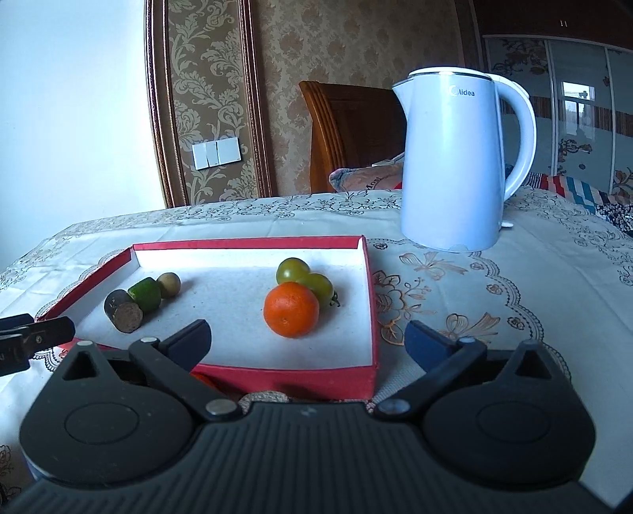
the orange at column 291, row 307 grip opening	4.3 cm
range to the white electric kettle at column 455, row 186	32.2 cm
